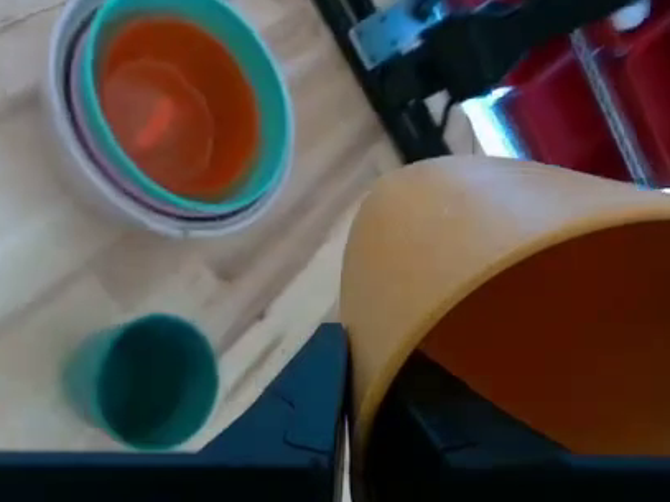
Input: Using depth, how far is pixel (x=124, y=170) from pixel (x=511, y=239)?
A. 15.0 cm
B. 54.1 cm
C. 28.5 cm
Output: C
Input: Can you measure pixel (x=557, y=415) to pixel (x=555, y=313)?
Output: 2.5 cm
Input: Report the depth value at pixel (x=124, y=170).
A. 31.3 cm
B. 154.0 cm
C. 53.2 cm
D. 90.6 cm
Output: A
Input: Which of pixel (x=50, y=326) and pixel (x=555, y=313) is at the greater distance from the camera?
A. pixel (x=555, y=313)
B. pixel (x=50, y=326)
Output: B
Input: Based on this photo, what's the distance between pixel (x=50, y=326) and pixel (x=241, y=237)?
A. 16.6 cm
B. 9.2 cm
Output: A
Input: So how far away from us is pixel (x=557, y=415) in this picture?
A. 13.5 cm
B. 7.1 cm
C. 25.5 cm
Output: A
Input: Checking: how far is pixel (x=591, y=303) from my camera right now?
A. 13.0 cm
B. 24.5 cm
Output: A
